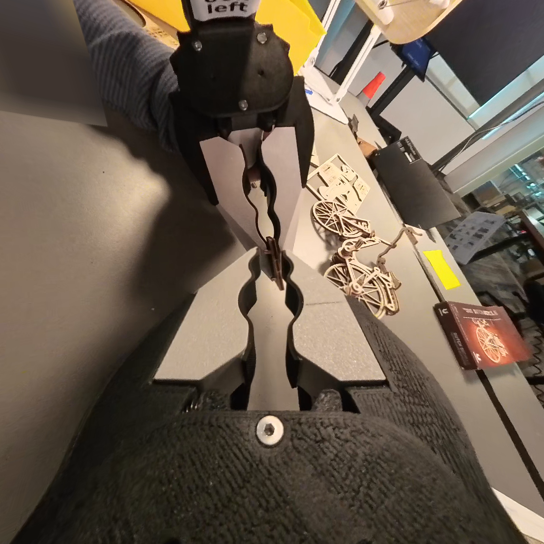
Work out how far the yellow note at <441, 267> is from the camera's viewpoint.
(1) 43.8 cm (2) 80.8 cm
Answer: 1
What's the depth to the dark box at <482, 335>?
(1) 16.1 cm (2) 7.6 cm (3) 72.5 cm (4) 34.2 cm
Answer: 4
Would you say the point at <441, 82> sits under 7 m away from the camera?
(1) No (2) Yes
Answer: 2
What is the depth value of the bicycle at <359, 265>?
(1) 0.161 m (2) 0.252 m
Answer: 2
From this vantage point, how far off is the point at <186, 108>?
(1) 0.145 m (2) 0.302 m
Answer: 1
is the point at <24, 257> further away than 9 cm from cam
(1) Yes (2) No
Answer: 1
